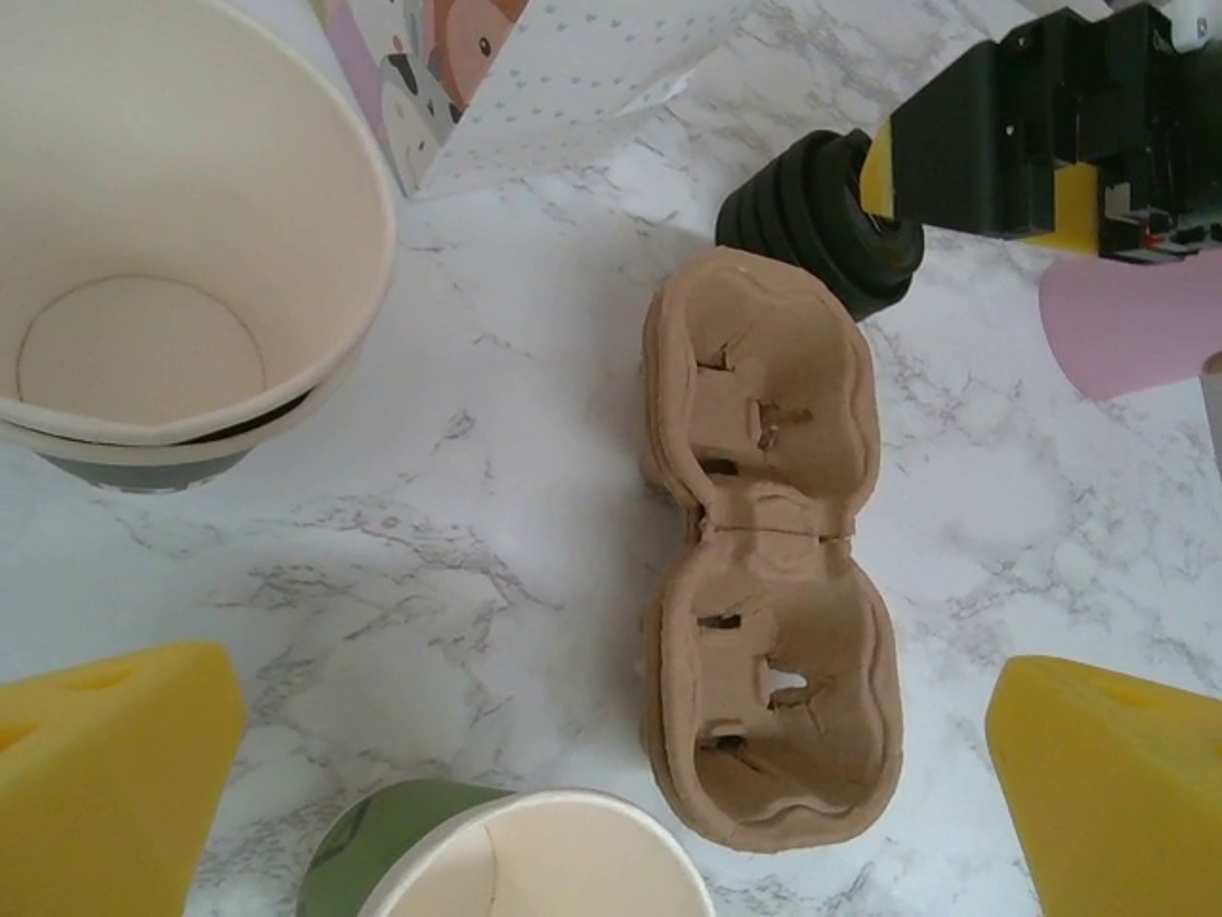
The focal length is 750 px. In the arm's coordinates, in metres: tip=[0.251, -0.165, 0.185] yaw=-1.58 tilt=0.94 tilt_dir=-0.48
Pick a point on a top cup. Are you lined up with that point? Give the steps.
Top cup: pixel (197, 230)
Where the gripper would land if it went straight down: (330, 674)
Gap right in the picture ~ -0.058 m
Gap up in the picture ~ 0.113 m
Picture right, in the arm's axes = (cos(yaw), sin(yaw)) = (cos(-1.58), sin(-1.58)) = (-0.009, -1.000)
Picture up, in the arm's axes = (-sin(yaw), cos(yaw)) = (1.000, -0.009)
Move = gap right * picture right + gap up * picture up = -0.058 * (-0.009, -1.000) + 0.113 * (1.000, -0.009) = (0.114, 0.057) m
Target = tip + move = (0.251, -0.165) + (0.114, 0.057) = (0.365, -0.108) m
Length of the move = sqrt(0.114**2 + 0.057**2) = 0.127 m
Lined up (within 0.02 m)? 0.127 >= 0.02, so no
